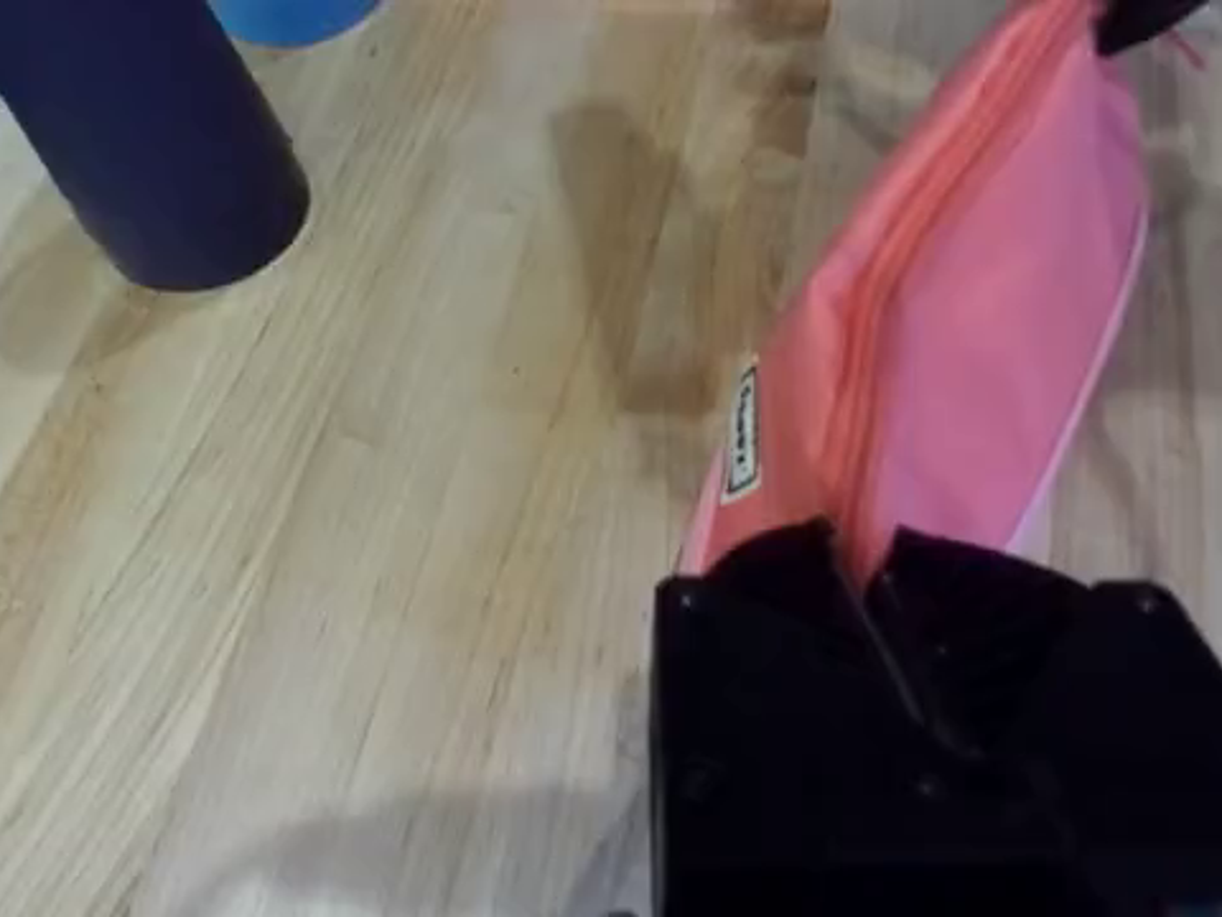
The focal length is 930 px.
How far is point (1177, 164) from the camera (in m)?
0.343
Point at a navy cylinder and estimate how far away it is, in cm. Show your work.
Location: (120, 77)
Edge pixels: (49, 168), (235, 52)
Apparent size = √((235 − 49)² + (168 − 52)²) = 219 px
True size ≈ 6.6 cm
Depth = focal length × true size ÷ apparent size = 930 × 6.6 ÷ 219 = 28.0 cm
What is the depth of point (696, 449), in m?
0.293
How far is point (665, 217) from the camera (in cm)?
33.5
